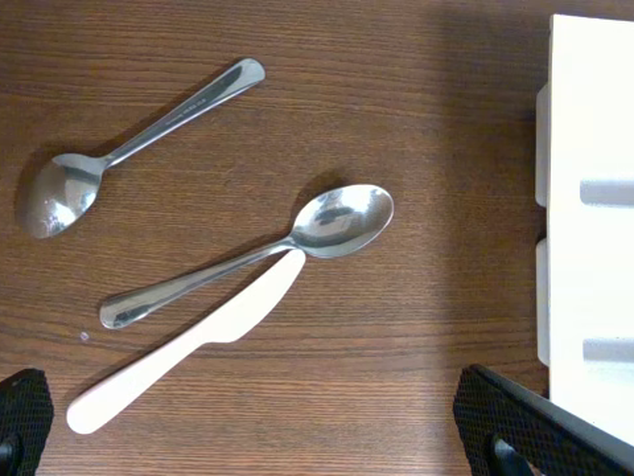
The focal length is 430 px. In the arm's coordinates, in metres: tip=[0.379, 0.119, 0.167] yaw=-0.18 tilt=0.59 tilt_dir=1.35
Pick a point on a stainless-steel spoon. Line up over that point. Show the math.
Stainless-steel spoon: at (341, 221)
Where the gripper would land: (247, 331)
Offset right in the image ≈ 0.060 m
Offset up in the image ≈ 0.071 m
Image right, in the arm's axes = (cos(yaw), sin(yaw)) = (cos(-0.18), sin(-0.18)) = (0.984, -0.179)
Image up, in the arm's axes = (-sin(yaw), cos(yaw)) = (0.179, 0.984)
Move = offset right · image right + offset up · image up = 0.060 · (0.984, -0.179) + 0.071 · (0.179, 0.984) = (0.072, 0.059) m
Target = tip + move = (0.379, 0.119) + (0.072, 0.059) = (0.451, 0.178) m
Length of the move = √(0.072² + 0.059²) = 0.093 m
Already lined up (within 0.02 m)? 0.093 ≥ 0.02, so no
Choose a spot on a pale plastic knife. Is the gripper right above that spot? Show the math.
Pale plastic knife: at (189, 347)
Where the gripper would land: (247, 331)
Offset right in the image ≈ -0.036 m
Offset up in the image ≈ -0.010 m
Image right, in the arm's axes = (cos(yaw), sin(yaw)) = (cos(-0.18), sin(-0.18)) = (0.984, -0.179)
Image up, in the arm's axes = (-sin(yaw), cos(yaw)) = (0.179, 0.984)
Move = offset right · image right + offset up · image up = -0.036 · (0.984, -0.179) + (-0.010) · (0.179, 0.984) = (-0.037, -0.003) m
Target = tip + move = (0.379, 0.119) + (-0.037, -0.003) = (0.342, 0.116) m
Length of the move = √((-0.037)² + (-0.003)²) = 0.037 m
Lined up (within 0.02 m)? 0.037 ≥ 0.02, so no
